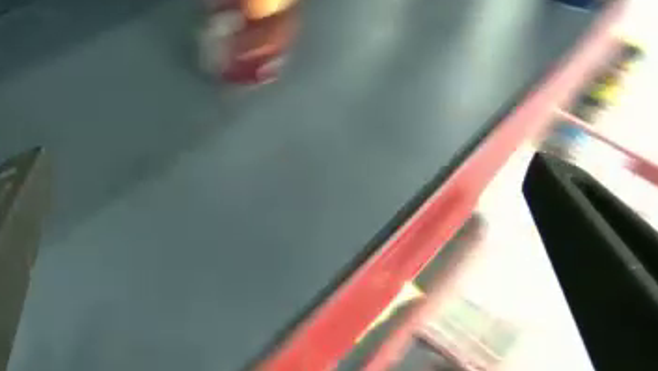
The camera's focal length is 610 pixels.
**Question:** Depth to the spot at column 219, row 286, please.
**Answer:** 345 mm

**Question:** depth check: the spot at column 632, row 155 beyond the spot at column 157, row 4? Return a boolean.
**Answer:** true

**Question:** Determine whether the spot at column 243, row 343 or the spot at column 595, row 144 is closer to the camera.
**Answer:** the spot at column 243, row 343

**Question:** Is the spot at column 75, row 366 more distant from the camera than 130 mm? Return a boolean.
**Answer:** true

